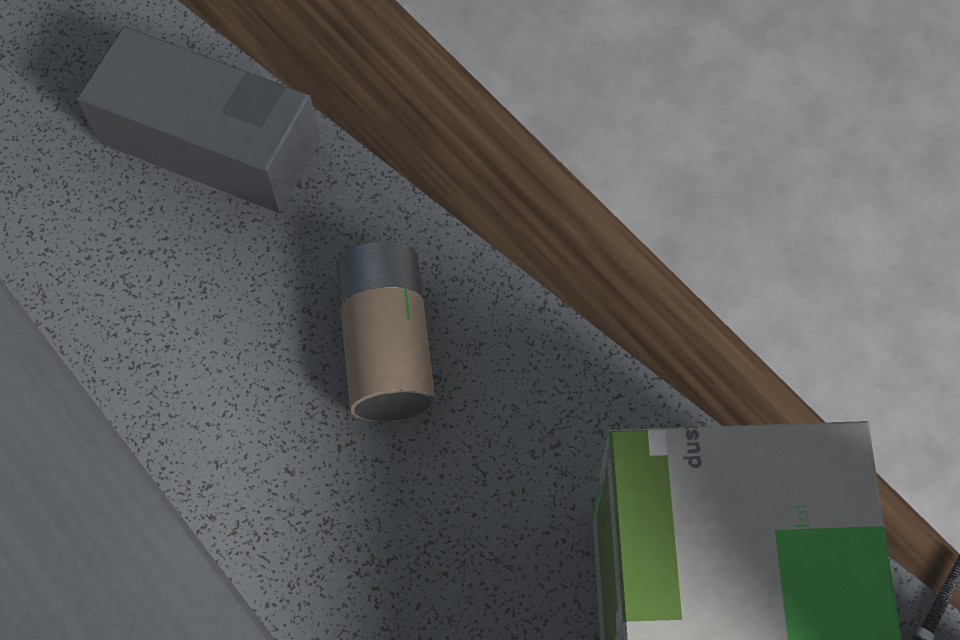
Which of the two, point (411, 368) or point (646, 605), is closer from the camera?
point (646, 605)

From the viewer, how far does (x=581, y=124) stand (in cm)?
123.1

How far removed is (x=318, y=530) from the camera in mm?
422

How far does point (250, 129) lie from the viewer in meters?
0.445

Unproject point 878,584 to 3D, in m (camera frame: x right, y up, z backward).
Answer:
(0.095, -0.063, -0.335)

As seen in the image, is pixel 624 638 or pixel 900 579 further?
pixel 900 579

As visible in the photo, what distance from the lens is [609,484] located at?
1.170ft

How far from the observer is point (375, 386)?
16.28 inches

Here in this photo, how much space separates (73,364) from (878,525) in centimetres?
25.2

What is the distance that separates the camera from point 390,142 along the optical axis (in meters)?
0.478

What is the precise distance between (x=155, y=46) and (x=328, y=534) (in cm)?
16.9

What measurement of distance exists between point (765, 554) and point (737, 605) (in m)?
0.014

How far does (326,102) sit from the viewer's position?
19.07 inches

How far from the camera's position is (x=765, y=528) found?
34.1cm

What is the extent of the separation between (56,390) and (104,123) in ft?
0.961

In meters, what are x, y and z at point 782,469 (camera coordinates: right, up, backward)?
(0.075, -0.037, -0.347)

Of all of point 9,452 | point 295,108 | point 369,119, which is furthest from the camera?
point 369,119
